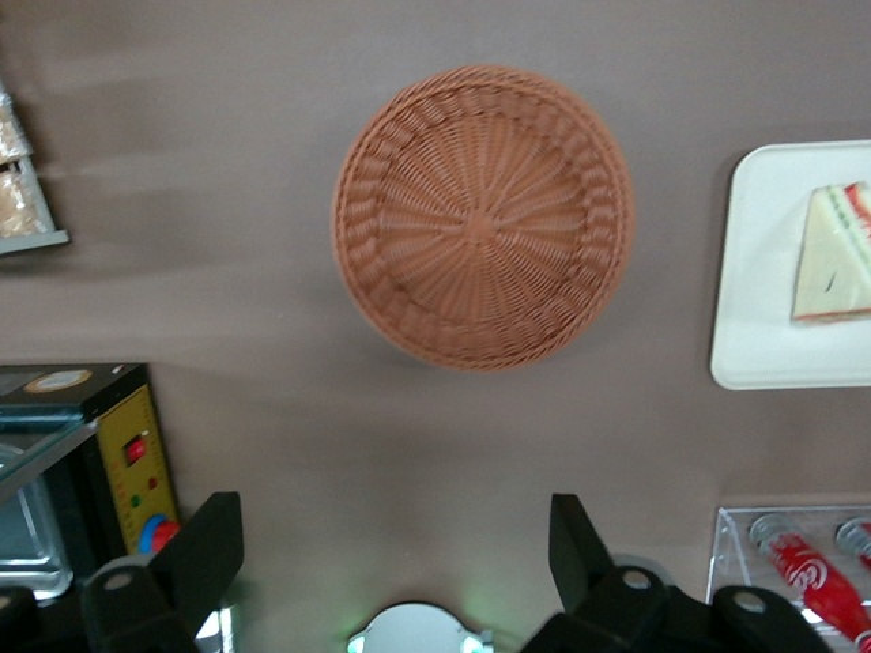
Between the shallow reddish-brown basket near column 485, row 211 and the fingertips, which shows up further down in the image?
the fingertips

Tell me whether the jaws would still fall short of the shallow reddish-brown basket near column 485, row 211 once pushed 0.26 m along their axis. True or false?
true

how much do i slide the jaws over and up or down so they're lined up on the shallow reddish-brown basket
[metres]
0.062 m to the right / 0.113 m up

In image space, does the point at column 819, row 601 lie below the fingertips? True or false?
true

